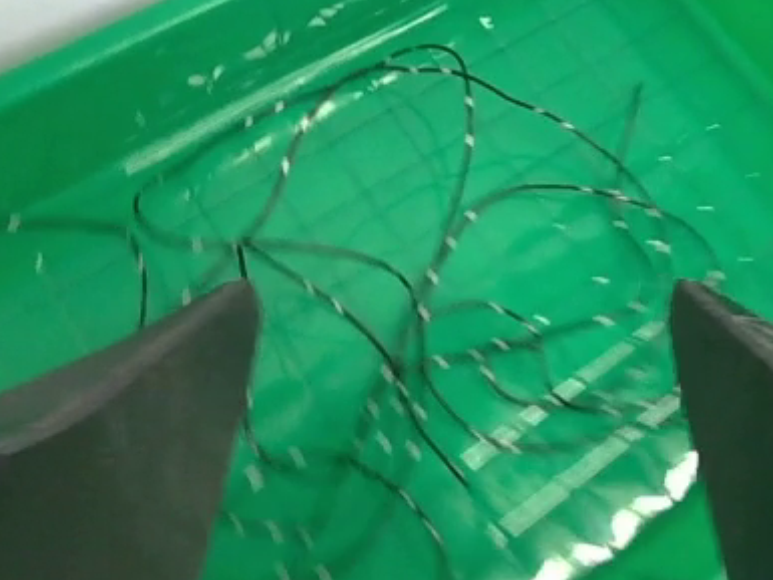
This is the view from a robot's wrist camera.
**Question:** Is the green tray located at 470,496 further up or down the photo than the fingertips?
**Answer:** Down

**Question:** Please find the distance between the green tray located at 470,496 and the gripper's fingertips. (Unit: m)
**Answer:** Approx. 0.140 metres

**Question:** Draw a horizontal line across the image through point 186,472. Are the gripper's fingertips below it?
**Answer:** No

